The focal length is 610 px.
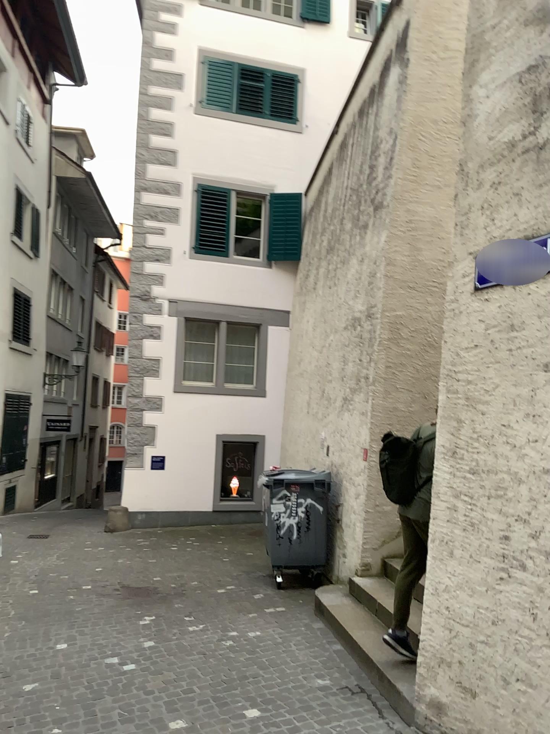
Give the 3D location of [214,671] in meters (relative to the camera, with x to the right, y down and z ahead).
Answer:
(-0.45, 2.23, 4.47)

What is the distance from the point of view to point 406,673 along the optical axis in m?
3.99

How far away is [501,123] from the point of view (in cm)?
359

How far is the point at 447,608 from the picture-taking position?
11.4 feet

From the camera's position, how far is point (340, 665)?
14.7 feet

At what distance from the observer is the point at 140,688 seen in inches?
167

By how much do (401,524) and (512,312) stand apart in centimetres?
183

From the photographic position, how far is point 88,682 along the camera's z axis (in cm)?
436

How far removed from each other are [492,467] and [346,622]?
2149 mm

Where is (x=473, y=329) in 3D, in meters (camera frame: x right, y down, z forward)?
(1.15, -0.21, 3.60)

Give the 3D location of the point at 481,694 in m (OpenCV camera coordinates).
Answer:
(1.06, 1.71, 3.18)

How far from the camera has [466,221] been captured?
3.76 m

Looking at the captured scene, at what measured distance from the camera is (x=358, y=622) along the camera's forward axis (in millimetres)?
4719

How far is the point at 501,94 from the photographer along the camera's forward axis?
361cm
